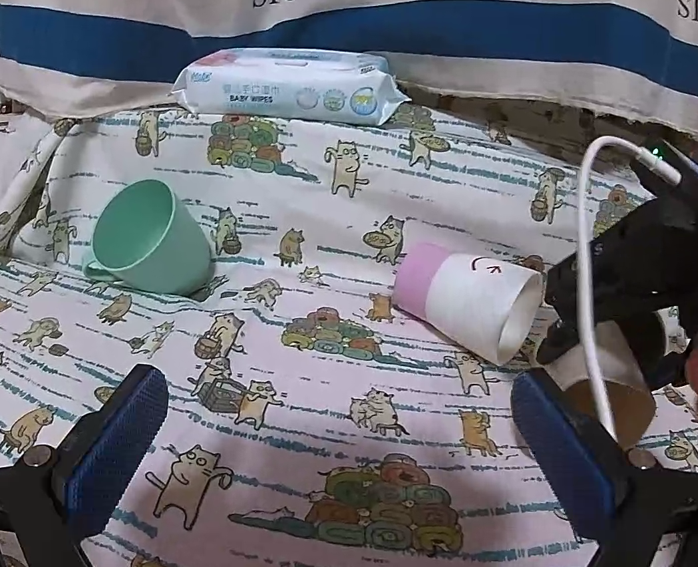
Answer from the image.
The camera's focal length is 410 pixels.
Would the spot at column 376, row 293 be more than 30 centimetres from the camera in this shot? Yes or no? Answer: Yes.
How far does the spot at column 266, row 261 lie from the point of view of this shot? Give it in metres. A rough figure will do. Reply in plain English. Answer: The range from the camera to the spot at column 266, row 261 is 0.41 metres.
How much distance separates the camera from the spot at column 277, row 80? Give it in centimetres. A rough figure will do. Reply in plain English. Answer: The z-distance from the camera to the spot at column 277, row 80 is 32 centimetres.
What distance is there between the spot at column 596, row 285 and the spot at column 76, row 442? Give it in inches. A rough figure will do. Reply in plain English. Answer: The 3D distance between the spot at column 596, row 285 and the spot at column 76, row 442 comes to 8 inches.
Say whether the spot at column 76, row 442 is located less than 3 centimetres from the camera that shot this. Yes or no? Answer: No.
